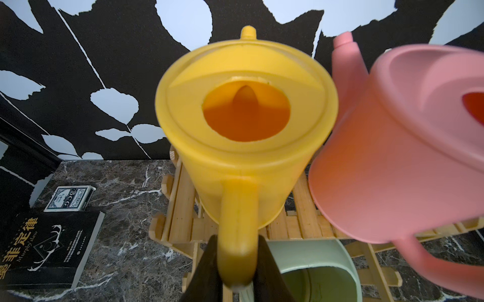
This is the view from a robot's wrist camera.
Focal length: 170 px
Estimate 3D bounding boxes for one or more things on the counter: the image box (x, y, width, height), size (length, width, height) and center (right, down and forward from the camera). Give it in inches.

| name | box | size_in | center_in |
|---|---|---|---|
| playing card box | [44, 185, 52, 27] | [3.7, 2.4, 0.8] | [-18.0, 4.8, 17.7] |

